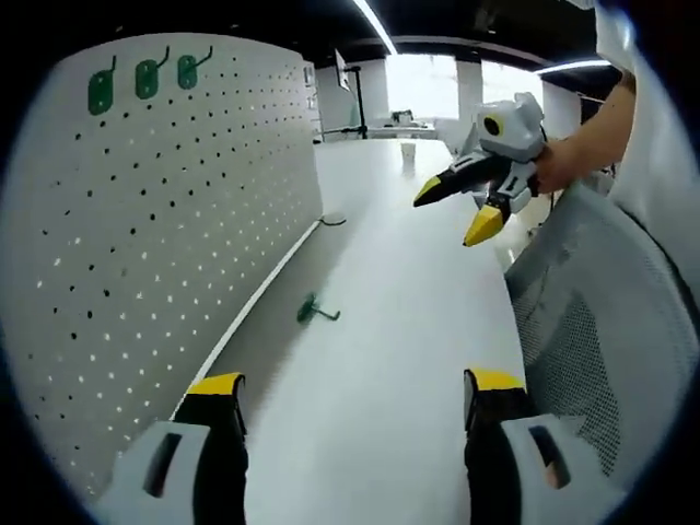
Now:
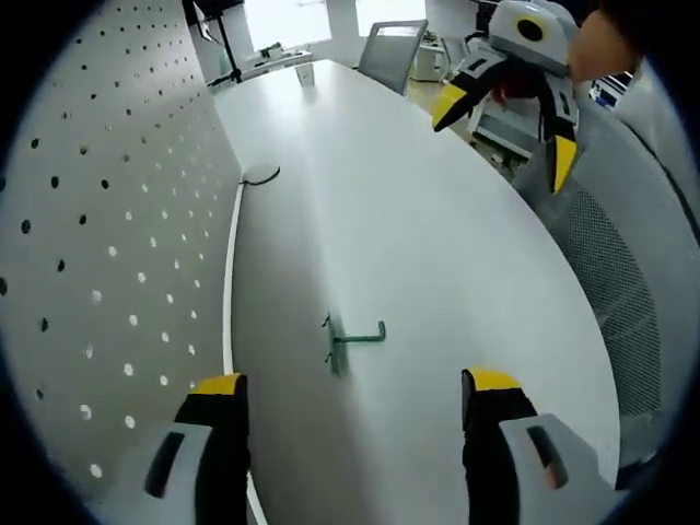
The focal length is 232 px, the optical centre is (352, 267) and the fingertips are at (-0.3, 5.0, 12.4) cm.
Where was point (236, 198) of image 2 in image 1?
[309, 229]
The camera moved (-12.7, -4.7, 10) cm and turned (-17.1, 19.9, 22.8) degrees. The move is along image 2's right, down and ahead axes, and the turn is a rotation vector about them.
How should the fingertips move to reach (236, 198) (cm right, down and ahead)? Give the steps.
In image 1: (309, 229)
Lens distortion: too large to triangulate
Depth by eye ≈ 26.4 cm
Right of the camera ≈ -15.0 cm
Down from the camera ≈ -8.9 cm
Offset = (right, down, depth) - fingertips = (-15.0, -8.9, 26.4) - (-0.3, 5.0, 12.4) = (-14.7, -13.9, 14.0) cm
Would closing now pinch that exact spot? no
